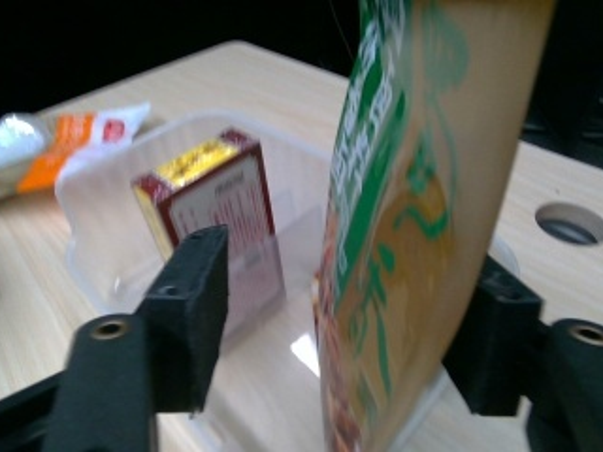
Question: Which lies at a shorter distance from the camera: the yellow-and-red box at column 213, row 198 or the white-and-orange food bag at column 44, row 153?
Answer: The yellow-and-red box, I think.

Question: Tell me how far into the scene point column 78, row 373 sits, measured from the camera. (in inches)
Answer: 2.2 in.

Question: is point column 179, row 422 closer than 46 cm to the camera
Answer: Yes.

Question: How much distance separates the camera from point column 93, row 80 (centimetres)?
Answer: 83.0 cm.

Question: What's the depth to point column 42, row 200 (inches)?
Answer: Looks like 15.0 in.

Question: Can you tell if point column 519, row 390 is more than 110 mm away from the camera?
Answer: No.

